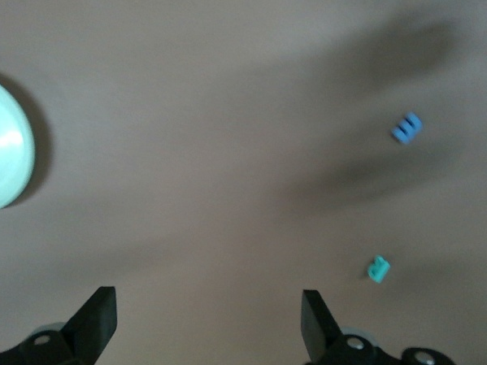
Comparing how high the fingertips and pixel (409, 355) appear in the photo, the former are higher.
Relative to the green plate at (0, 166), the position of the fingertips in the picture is lower.
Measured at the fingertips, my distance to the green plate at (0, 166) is 16.7 inches.
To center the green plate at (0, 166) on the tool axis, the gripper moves 12.2 inches to the left and 2.6 inches up.
